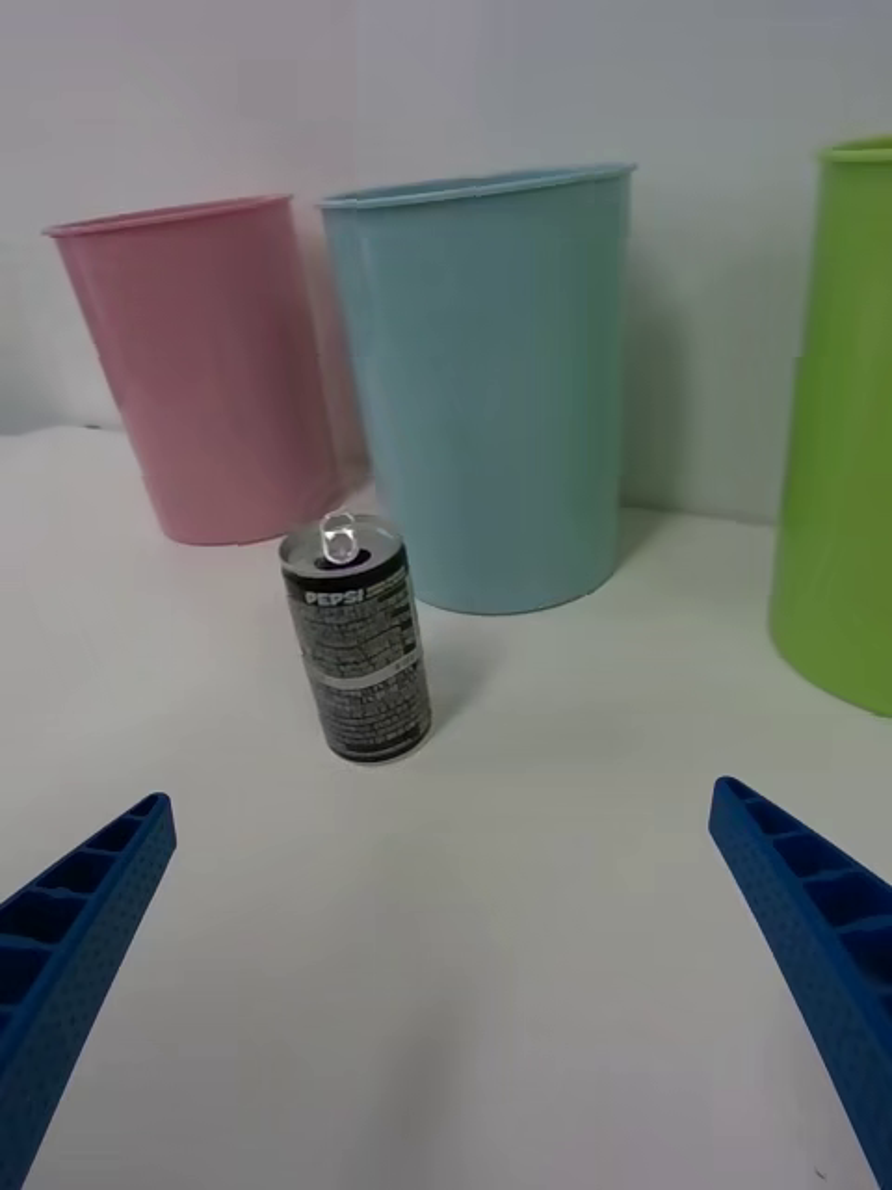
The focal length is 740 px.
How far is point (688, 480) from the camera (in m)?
0.504
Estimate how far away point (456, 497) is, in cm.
39.5
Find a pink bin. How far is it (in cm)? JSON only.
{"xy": [205, 374], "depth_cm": 48.2}
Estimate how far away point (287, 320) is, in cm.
50.1
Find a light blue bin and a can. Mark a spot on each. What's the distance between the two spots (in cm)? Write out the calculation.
Light blue bin: at (485, 391), depth ≈ 36.0 cm
Can: at (359, 640), depth ≈ 29.9 cm
Gap in the image plane ≈ 13.2 cm
Depth gap = 36.0 - 29.9 = 6.1 cm
Total distance = √(gap in the image plane² + depth gap²) = √(13.2² + 6.1²) = 14.5 cm
